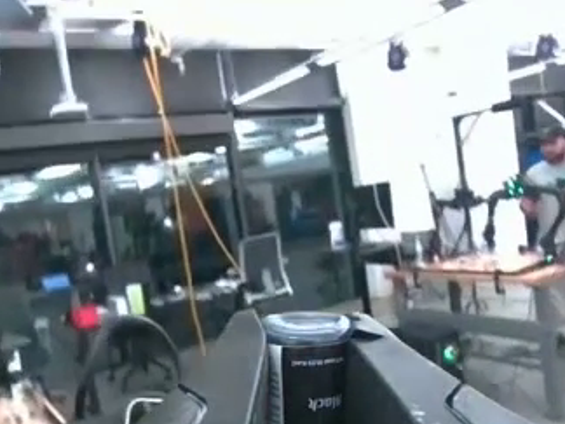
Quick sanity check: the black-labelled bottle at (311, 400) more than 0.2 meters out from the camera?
No
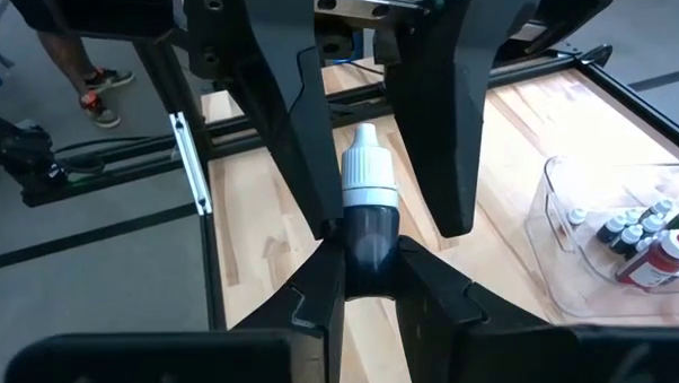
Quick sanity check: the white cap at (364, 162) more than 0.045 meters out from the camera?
Yes
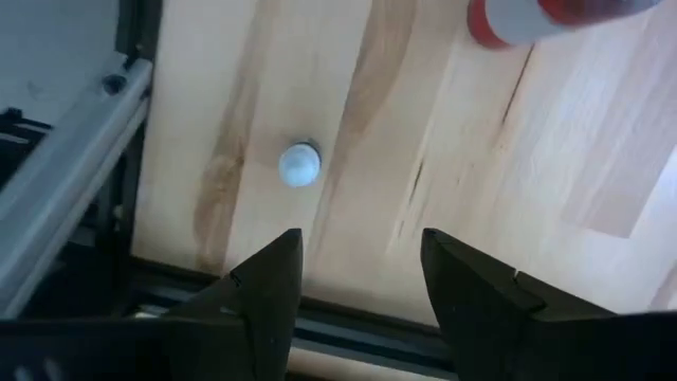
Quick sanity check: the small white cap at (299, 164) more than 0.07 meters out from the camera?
Yes
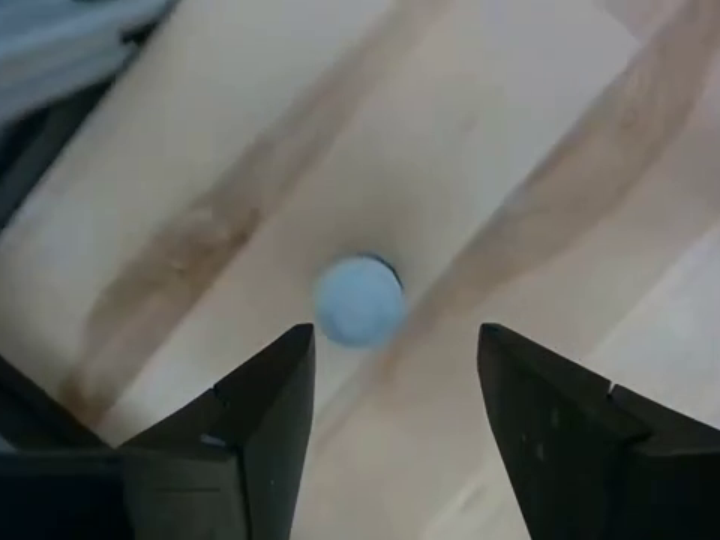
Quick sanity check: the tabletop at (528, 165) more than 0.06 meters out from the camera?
Yes
